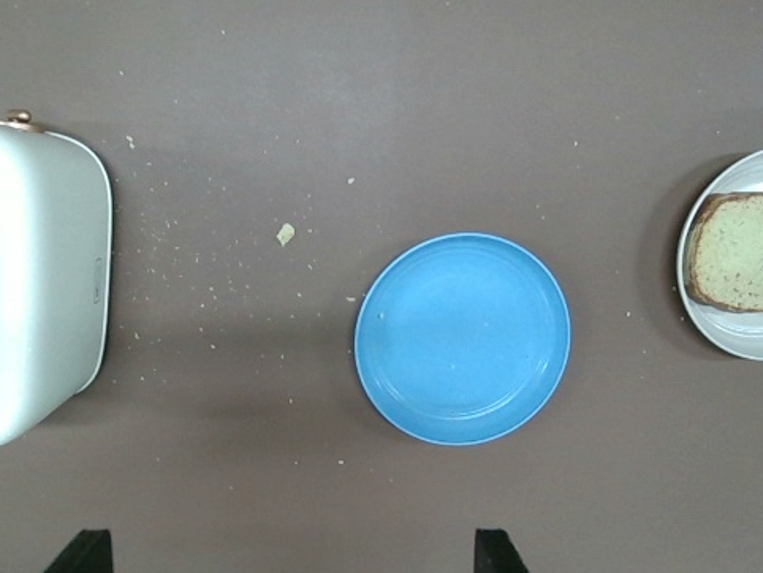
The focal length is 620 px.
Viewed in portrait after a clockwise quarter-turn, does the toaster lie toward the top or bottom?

Top

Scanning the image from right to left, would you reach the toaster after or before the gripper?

After

